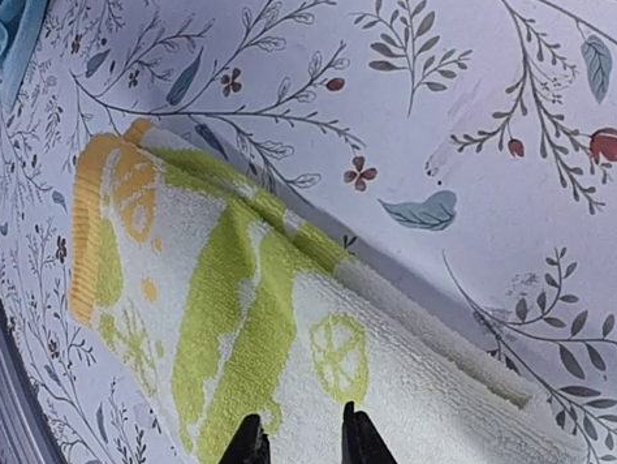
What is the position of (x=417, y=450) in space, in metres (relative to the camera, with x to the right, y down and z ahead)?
(0.035, 0.070, 0.128)

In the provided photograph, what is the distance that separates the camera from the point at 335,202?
16.7 centimetres

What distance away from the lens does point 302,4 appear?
0.180 metres

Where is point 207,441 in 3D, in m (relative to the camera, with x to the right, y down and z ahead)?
(-0.042, 0.088, 0.169)

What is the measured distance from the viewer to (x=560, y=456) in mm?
101

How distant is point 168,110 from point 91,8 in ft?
0.530

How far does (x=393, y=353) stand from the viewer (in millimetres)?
129

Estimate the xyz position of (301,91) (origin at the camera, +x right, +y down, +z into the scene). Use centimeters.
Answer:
(-0.3, -5.8, 17.8)

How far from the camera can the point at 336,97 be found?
0.169 metres

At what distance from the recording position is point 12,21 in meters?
0.364

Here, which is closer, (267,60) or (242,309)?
(242,309)

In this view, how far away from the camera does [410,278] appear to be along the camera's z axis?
0.493 feet

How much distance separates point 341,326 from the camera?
13.9cm

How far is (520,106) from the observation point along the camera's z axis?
0.131m

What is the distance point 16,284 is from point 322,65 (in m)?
0.332

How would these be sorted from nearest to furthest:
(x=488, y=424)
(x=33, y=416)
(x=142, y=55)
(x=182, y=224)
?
1. (x=488, y=424)
2. (x=182, y=224)
3. (x=142, y=55)
4. (x=33, y=416)

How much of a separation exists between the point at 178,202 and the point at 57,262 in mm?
174

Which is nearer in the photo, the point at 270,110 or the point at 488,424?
the point at 488,424

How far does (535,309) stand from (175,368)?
0.466ft

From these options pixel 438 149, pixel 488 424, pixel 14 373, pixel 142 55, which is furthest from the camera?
pixel 14 373

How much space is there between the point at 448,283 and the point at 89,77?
27.7 cm

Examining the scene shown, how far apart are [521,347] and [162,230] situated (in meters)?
0.142

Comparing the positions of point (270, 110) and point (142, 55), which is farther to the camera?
point (142, 55)
